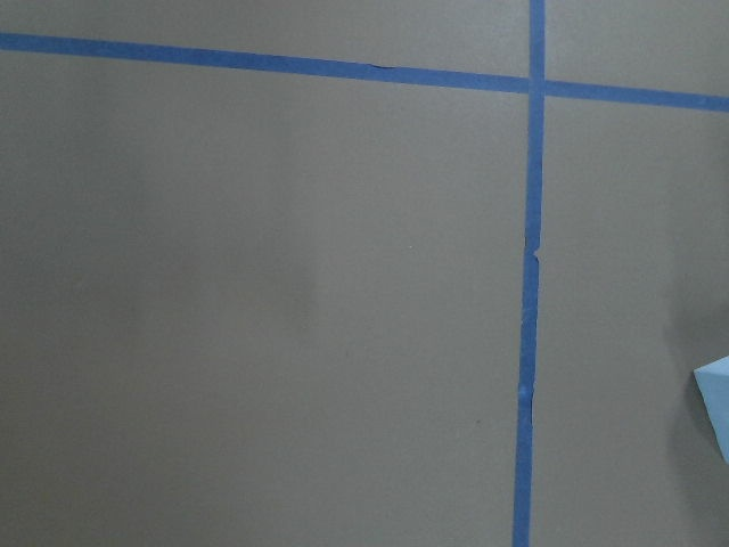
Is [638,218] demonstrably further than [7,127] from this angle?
Yes

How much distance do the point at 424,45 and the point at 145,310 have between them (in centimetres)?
22.6

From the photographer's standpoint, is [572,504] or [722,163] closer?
[572,504]

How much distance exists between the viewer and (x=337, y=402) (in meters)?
0.303

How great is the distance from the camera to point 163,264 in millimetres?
297

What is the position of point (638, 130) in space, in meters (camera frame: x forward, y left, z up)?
(0.330, -0.171, 0.091)

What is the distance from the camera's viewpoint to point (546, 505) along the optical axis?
31.1cm

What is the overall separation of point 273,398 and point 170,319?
7.3 centimetres

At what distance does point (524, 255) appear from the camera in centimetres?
31.9

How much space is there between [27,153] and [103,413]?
15.0 cm

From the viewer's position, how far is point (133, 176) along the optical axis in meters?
0.298

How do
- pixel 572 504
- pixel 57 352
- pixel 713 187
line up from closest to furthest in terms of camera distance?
pixel 57 352, pixel 572 504, pixel 713 187

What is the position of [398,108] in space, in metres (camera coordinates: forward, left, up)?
(0.317, -0.020, 0.100)

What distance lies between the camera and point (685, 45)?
0.337 metres

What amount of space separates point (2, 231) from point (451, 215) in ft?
0.827

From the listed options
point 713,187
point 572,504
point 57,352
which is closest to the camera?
point 57,352

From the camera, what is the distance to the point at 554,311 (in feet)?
1.044

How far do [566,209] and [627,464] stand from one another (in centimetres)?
15.8

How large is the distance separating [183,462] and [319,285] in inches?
4.83

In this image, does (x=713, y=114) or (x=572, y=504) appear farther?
(x=713, y=114)

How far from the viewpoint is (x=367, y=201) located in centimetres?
31.1

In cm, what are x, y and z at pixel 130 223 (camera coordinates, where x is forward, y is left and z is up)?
(29.7, 13.1, 2.9)

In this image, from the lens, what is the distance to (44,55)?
0.975 ft
